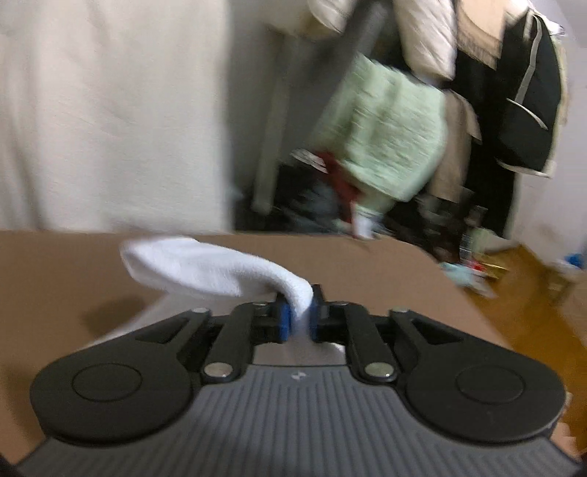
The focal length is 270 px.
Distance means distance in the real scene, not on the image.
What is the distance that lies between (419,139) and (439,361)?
2.805 feet

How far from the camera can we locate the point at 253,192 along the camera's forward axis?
2.531 feet

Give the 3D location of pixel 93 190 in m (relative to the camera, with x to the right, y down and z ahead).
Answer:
(-0.396, -0.086, 0.418)

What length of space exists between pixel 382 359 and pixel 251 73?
0.69 meters

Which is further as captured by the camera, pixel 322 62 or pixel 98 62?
pixel 322 62

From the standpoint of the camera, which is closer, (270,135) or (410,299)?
(410,299)

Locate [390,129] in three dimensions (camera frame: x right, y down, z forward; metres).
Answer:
(0.276, -0.313, 0.739)

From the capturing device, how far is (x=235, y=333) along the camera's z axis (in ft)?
0.27

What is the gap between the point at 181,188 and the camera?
51.4 cm

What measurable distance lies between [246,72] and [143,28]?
0.29 metres

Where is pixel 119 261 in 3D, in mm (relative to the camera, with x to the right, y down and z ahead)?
(-258, 38, 334)

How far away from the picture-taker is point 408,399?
0.164 feet

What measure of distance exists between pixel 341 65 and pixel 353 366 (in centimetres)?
56.7

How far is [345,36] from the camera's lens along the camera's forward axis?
432 millimetres

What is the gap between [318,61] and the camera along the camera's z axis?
49.2 cm

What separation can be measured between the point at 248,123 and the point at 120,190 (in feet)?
1.19

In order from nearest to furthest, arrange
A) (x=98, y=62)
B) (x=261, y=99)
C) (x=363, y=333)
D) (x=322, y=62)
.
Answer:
(x=363, y=333) → (x=98, y=62) → (x=322, y=62) → (x=261, y=99)

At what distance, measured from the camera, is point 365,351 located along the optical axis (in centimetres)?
7.0

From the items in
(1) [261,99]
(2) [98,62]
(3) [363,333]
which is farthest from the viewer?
(1) [261,99]

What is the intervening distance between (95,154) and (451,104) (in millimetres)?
1093

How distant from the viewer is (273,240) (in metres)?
0.46

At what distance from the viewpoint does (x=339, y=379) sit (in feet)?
0.20

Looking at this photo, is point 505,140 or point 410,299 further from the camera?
point 505,140
